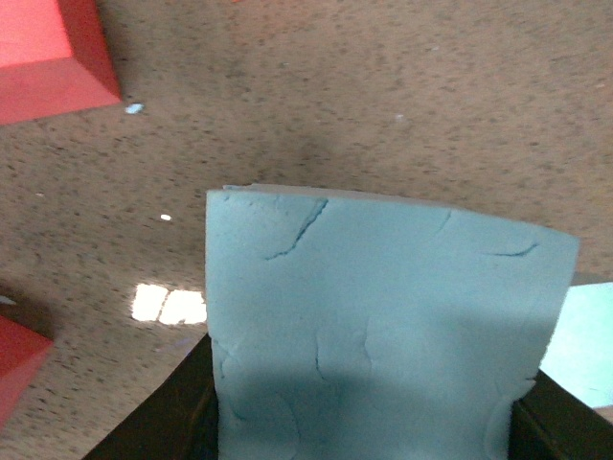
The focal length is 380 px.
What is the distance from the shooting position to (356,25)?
21.2cm

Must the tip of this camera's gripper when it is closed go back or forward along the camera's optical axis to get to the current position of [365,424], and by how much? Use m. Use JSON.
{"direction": "back", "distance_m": 0.035}

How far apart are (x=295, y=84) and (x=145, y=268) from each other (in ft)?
0.409

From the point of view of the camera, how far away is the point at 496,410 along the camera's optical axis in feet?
0.218

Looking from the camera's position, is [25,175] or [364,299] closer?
[364,299]

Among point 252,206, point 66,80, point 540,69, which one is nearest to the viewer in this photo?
point 252,206

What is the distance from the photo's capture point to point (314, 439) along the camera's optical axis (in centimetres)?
6.7

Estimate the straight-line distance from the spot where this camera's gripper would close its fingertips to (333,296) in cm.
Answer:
4.1

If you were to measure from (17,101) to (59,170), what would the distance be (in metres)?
0.036

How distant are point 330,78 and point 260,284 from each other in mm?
175

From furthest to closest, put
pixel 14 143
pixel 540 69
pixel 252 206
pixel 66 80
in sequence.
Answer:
1. pixel 540 69
2. pixel 14 143
3. pixel 66 80
4. pixel 252 206

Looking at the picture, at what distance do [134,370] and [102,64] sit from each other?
14.8cm

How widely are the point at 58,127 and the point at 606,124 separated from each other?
319 mm

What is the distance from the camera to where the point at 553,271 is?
0.063 meters

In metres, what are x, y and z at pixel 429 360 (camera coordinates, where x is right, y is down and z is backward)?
(0.021, 0.021, -0.065)

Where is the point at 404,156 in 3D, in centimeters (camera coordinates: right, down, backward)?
(5.7, -4.5, -21.9)

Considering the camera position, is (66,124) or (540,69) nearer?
(66,124)

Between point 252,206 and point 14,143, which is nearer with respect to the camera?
point 252,206

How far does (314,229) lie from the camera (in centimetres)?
6.2

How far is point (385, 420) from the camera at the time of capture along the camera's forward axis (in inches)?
2.60

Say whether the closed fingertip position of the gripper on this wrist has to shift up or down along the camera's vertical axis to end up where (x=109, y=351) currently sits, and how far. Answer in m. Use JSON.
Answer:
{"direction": "down", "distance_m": 0.037}

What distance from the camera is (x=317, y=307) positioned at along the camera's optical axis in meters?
0.063

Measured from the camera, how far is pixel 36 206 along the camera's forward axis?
184mm

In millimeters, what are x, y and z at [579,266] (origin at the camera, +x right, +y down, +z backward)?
(173, 20, -240)

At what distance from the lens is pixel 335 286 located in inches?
2.47

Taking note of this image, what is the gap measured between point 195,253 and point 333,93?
0.114 meters

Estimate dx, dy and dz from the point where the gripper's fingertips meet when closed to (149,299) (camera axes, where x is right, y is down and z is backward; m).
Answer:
(-0.088, 0.011, -0.092)
